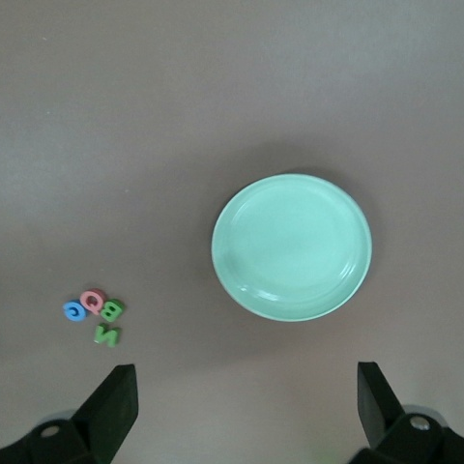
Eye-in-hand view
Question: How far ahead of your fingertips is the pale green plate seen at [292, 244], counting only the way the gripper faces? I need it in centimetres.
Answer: approximately 32.7 cm

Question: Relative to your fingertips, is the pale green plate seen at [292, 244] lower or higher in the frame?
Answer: higher

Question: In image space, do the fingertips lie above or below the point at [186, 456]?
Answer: above

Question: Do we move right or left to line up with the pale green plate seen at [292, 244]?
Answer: right

